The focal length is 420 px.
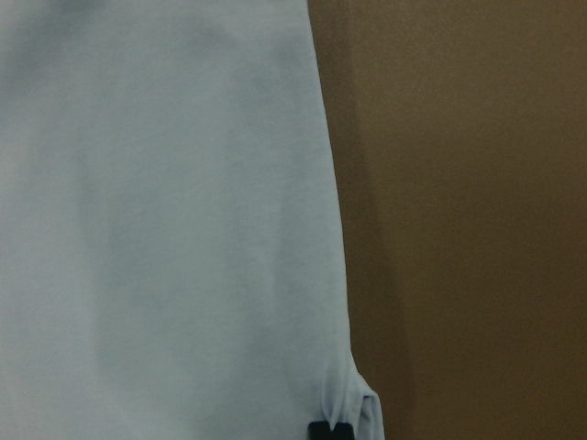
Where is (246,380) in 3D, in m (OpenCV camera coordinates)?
(-0.019, 0.062, 0.163)

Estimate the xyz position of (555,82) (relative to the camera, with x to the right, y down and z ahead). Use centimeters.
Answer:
(9.6, -5.0, 15.6)

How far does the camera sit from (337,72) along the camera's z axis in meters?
0.162

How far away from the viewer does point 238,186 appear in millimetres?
165

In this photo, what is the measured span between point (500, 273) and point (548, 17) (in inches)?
3.80

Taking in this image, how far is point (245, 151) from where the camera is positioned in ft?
0.543

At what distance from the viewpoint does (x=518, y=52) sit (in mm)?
157

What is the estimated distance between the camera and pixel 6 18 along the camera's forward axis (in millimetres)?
167

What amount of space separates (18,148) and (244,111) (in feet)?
0.306

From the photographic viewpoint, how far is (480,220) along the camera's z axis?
0.158 meters

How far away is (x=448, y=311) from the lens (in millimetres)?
158

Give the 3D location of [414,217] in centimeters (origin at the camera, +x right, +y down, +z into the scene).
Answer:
(4.5, 0.0, 15.9)

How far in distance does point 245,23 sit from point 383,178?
8.0 cm

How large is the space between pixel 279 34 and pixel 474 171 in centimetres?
9.1

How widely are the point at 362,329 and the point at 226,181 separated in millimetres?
77

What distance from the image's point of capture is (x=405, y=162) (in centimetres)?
16.0

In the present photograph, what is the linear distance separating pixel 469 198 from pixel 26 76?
0.180 m

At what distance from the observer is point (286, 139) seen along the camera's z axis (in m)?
0.164
